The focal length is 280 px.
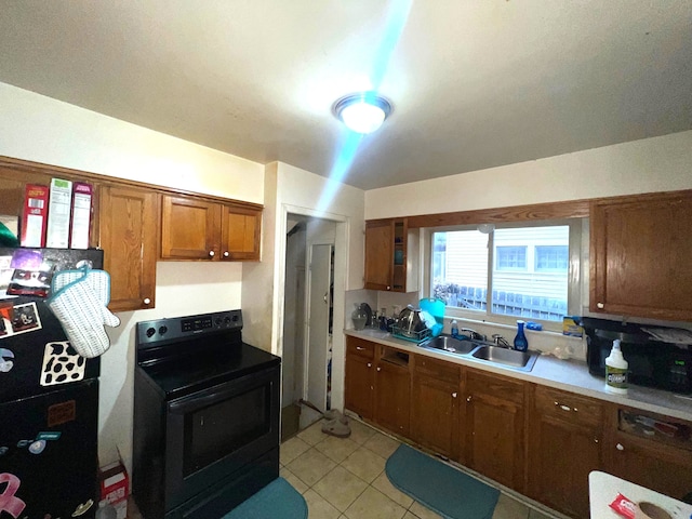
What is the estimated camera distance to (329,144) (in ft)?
6.33

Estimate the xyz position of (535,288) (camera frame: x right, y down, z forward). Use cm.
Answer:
(165, 25, 244)

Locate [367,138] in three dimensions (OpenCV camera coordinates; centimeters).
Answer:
(14, -78, 183)

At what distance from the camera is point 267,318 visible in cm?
223

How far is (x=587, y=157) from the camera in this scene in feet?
6.35

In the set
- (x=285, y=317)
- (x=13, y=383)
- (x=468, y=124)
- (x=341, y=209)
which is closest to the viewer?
(x=13, y=383)

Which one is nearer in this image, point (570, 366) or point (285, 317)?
point (570, 366)

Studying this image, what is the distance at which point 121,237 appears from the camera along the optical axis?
5.21ft

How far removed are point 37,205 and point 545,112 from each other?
2.55m

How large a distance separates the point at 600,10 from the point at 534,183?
1.42 metres

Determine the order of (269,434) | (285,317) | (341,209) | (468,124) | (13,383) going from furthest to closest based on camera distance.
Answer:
(285,317)
(341,209)
(269,434)
(468,124)
(13,383)

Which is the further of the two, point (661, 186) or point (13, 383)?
point (661, 186)

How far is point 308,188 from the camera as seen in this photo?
8.17ft

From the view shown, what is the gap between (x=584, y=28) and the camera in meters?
0.95

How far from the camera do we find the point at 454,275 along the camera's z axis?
2908 millimetres

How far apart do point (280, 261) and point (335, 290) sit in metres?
0.87

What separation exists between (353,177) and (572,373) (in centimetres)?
224

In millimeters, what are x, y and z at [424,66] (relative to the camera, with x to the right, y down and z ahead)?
(320, -787, 1147)

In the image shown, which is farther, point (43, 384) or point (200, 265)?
point (200, 265)

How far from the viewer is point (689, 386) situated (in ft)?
5.08

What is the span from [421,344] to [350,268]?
100 cm

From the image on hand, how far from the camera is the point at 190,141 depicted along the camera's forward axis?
1950mm

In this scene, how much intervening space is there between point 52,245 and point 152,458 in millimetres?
1254
